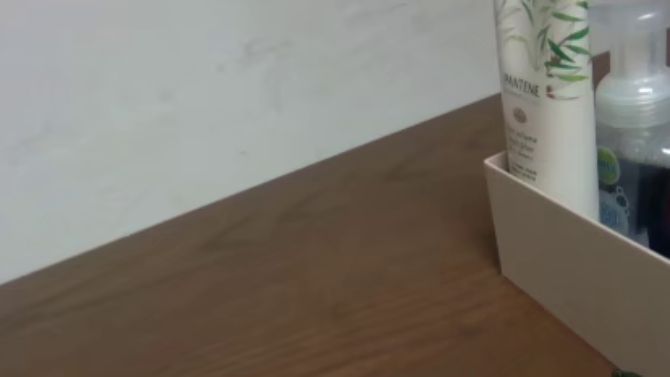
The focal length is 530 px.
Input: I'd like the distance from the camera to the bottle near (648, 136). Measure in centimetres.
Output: About 27.1 centimetres from the camera.
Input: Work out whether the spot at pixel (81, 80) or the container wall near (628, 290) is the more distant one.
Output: The farther one is the spot at pixel (81, 80).
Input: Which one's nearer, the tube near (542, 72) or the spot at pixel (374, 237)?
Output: Pretty sure it's the tube near (542, 72).
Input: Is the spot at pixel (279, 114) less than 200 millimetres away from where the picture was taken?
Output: No.
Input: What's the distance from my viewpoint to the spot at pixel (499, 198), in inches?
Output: The camera is 12.8 inches from the spot at pixel (499, 198).
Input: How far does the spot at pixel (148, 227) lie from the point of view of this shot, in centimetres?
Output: It's about 61.4 centimetres away.
